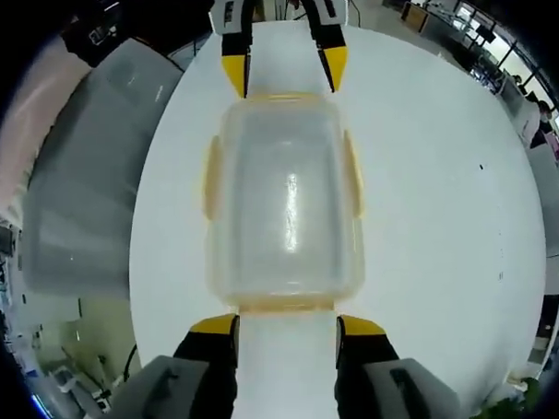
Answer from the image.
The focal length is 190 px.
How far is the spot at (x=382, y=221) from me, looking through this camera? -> Around 19.7 centimeters.
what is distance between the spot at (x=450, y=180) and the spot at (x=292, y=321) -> Around 29.8 centimeters.
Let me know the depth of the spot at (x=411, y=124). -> Around 23.5 centimeters.
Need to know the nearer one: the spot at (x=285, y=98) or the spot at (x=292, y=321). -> The spot at (x=292, y=321).
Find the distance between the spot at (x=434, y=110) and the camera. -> Around 24.9 centimeters.
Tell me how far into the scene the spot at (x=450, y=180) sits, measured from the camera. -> Around 20.8 centimeters.
